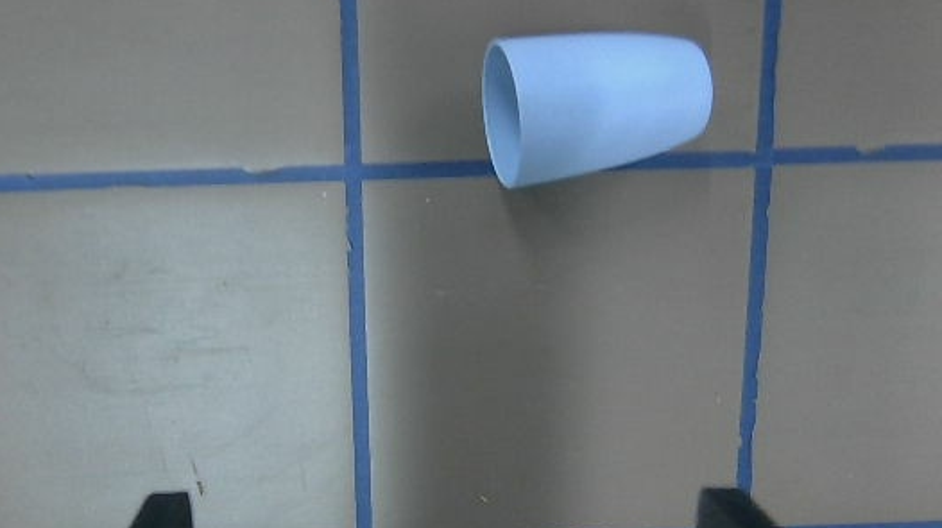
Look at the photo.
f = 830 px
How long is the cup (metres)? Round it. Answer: 0.12 m
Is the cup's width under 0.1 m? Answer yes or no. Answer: yes
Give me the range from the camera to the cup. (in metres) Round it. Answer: 0.43 m
